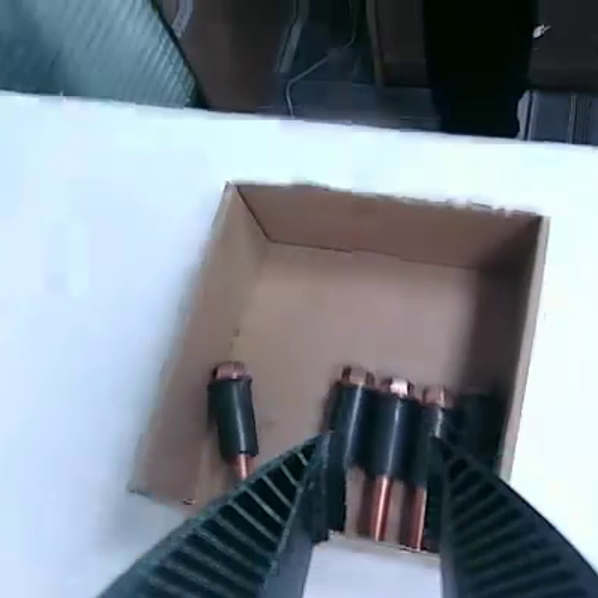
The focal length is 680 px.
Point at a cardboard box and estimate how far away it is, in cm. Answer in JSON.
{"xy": [320, 278], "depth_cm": 35.9}
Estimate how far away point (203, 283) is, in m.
0.317
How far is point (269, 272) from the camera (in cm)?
36.5
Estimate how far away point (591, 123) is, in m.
1.182
